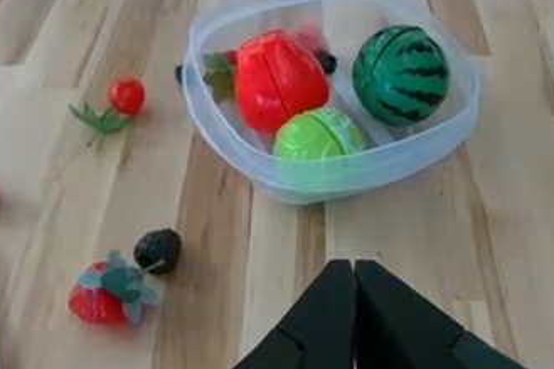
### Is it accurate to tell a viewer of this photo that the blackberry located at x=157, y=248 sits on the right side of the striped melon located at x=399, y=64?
no

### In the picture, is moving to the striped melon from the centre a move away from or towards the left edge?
away from

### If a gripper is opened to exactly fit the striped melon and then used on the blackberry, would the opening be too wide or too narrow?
too wide

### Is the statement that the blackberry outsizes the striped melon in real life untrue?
yes

